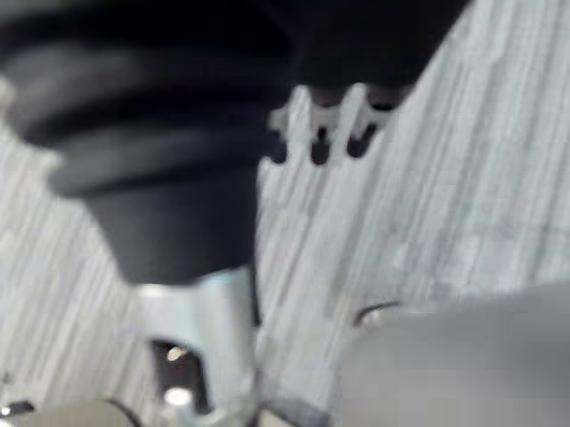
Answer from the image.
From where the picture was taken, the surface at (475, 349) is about 10 cm away.
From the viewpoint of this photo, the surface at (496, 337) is 10 cm away.
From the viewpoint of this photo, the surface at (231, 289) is 6 cm away.
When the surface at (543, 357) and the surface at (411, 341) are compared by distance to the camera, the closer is the surface at (543, 357).
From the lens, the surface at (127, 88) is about 4 cm away.
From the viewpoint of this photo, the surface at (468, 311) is 12 cm away.
